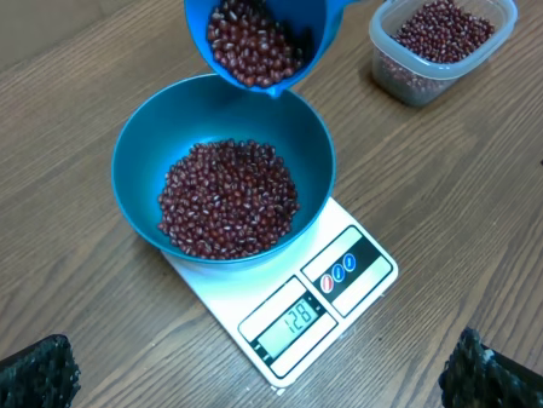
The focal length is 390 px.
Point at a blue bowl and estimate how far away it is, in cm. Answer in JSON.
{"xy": [200, 110], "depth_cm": 35.3}
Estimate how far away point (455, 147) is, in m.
0.430
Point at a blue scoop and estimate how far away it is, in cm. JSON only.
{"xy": [310, 17], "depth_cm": 22.3}
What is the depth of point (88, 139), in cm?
42.4
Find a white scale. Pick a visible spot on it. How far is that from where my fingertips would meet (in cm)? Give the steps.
Where the fingertips would meet: pixel (264, 358), depth ≈ 9.5 cm
White scale: pixel (286, 302), depth ≈ 33.3 cm
Ahead = object depth - fingertip depth = 33.3 - 9.5 = 23.8 cm
Right of the fingertips ≈ 1.6 cm
Down from the fingertips ≈ 3.6 cm
Distance = √(ahead² + right² + down²) = √(23.8² + 1.6² + 3.6²) = 24.1 cm
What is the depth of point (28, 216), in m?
0.383
